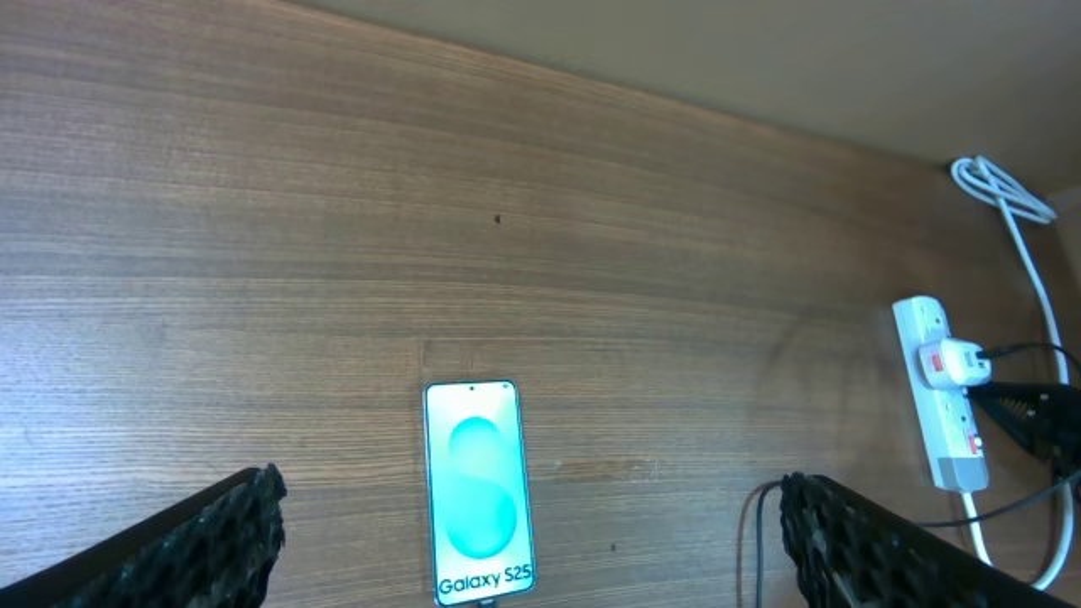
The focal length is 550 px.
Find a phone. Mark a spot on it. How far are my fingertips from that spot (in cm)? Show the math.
Where the fingertips would meet: at (535, 499), depth ≈ 9.5 cm
Phone: at (475, 445), depth ≈ 38.6 cm
Forward = object depth - fingertip depth = 38.6 - 9.5 = 29.1 cm
Right of the fingertips ≈ -4.6 cm
Down from the fingertips ≈ 6.5 cm
Total distance = √(forward² + right² + down²) = √(29.1² + (-4.6)² + 6.5²) = 30.2 cm
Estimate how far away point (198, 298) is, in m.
0.356
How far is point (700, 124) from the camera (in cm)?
58.9
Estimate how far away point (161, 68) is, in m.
0.393
